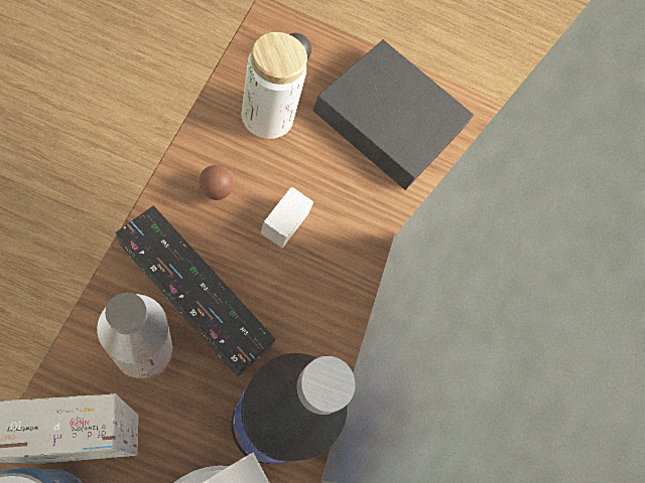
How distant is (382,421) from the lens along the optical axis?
44.6 cm

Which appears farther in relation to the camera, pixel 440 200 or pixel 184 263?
pixel 184 263

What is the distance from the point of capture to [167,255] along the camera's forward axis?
0.596 metres

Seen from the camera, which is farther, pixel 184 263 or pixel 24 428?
pixel 184 263

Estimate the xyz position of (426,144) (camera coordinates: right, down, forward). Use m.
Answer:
(0.128, -0.119, 0.715)

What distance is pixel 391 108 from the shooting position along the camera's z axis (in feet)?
2.377

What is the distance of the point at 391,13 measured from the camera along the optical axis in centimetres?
176.7

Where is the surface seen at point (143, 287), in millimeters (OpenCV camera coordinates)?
(-190, 49, 620)

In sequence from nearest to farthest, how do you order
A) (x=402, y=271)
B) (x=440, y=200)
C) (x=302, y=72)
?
(x=440, y=200) < (x=402, y=271) < (x=302, y=72)

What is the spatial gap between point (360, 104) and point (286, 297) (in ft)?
0.844

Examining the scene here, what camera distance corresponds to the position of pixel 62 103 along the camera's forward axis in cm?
144.9

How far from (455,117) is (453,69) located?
1.078m

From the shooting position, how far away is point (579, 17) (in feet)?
1.164

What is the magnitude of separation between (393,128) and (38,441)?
50.5 centimetres

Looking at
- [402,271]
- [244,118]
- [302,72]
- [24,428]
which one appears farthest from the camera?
[244,118]

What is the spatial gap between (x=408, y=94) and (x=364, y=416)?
41.7 cm

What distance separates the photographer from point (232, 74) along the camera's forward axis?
0.738 meters

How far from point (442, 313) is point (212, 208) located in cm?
35.1

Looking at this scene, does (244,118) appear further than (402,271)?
Yes

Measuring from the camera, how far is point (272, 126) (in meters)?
0.683

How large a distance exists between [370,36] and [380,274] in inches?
48.21

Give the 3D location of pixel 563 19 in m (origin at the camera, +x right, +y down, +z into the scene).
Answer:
(0.789, -0.726, 1.903)

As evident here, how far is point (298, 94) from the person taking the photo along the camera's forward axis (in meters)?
0.650
